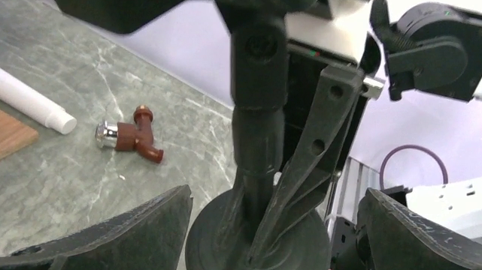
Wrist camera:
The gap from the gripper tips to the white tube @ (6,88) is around 438 mm.
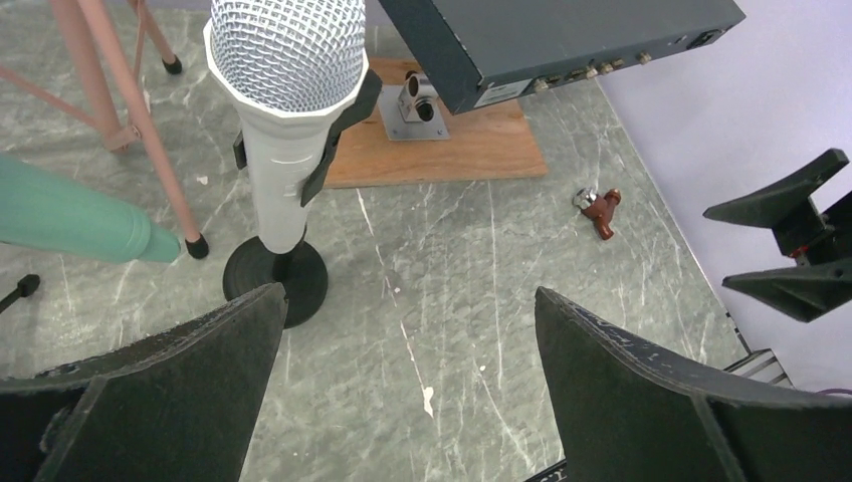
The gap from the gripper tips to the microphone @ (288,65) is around 80 mm.
